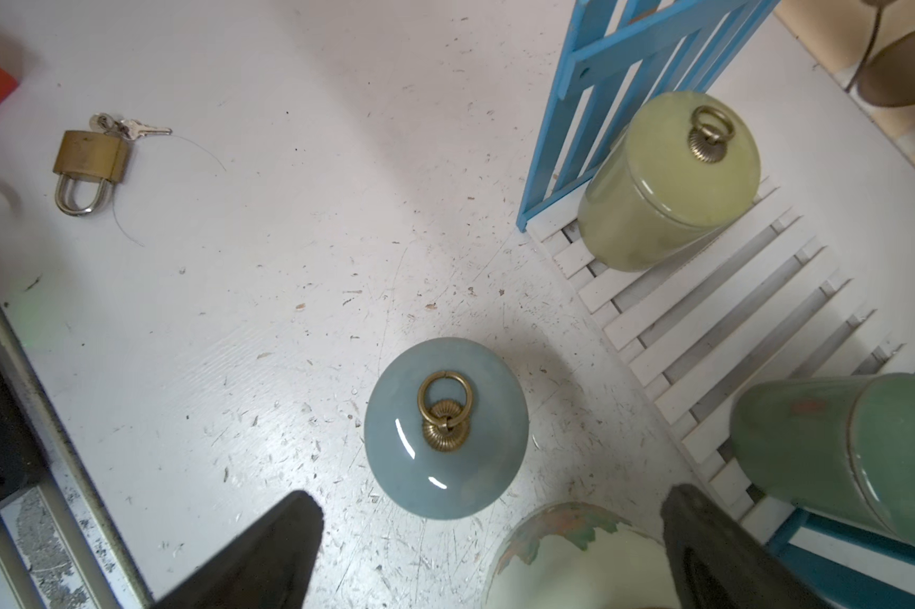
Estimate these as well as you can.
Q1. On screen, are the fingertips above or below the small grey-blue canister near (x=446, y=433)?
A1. below

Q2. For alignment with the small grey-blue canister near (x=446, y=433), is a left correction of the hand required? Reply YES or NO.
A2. YES

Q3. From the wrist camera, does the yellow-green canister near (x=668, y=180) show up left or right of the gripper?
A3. right

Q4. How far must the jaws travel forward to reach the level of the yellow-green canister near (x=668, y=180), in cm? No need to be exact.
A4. 14

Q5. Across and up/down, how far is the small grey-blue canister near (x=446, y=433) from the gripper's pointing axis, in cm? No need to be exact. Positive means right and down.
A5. (-2, 3)

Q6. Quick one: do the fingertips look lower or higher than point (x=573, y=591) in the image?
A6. higher

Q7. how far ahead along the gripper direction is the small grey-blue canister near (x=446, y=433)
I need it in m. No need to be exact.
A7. 0.06

